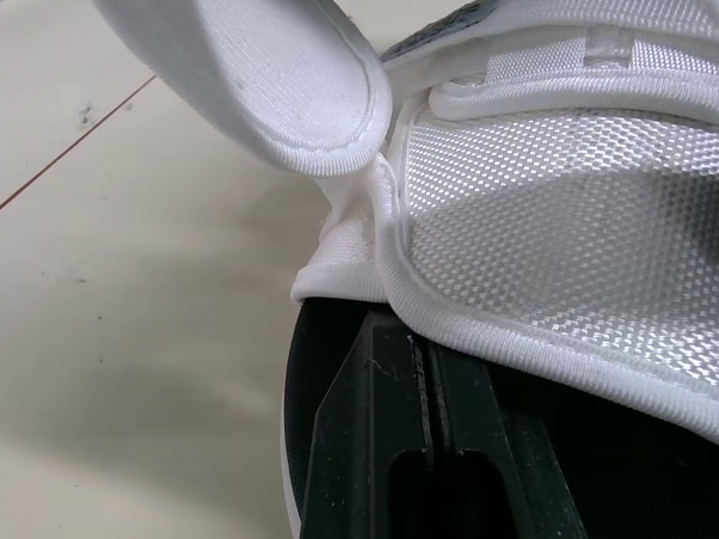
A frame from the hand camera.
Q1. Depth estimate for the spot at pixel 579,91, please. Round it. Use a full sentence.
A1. The depth of the spot at pixel 579,91 is 0.08 meters.

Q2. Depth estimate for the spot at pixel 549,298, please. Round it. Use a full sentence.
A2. The depth of the spot at pixel 549,298 is 0.07 meters.

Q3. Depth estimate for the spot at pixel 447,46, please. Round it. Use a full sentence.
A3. The depth of the spot at pixel 447,46 is 0.09 meters.

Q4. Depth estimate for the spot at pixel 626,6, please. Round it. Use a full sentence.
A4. The depth of the spot at pixel 626,6 is 0.08 meters.

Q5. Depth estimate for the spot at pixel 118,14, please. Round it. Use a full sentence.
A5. The depth of the spot at pixel 118,14 is 0.07 meters.

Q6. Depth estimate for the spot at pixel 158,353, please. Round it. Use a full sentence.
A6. The depth of the spot at pixel 158,353 is 0.13 meters.

